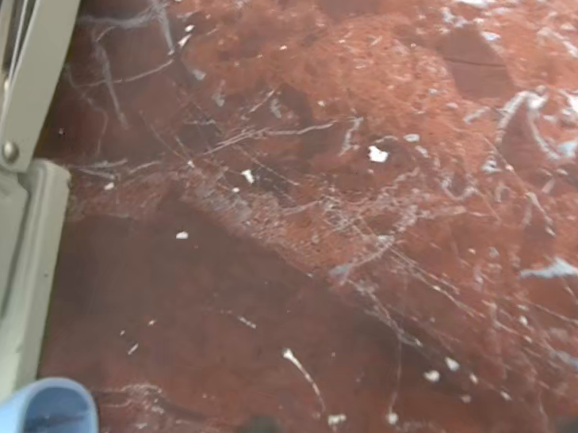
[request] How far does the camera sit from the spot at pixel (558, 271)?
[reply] around 14.9 cm
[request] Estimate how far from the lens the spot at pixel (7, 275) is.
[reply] around 17.4 cm
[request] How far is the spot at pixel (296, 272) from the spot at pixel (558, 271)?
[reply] around 7.8 cm
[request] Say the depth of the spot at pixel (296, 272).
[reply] around 16.6 cm
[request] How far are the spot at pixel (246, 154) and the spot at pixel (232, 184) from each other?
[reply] around 1.1 cm
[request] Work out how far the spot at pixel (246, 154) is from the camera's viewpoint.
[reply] around 18.4 cm
